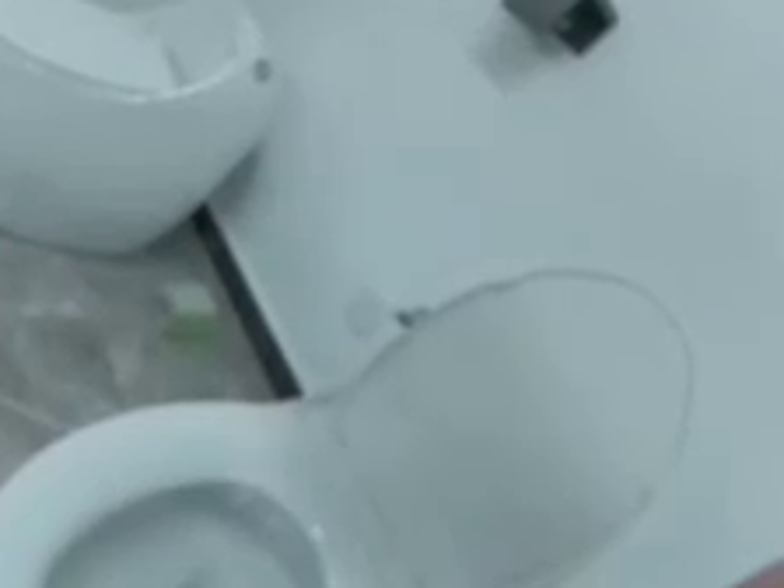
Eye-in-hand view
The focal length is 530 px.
1. Can you tell whether the lid at [523, 425] is broader than 66 centimetres?
no
2. depth of the lid at [523, 425]
Reply in plain English.
It's 61.5 centimetres away.
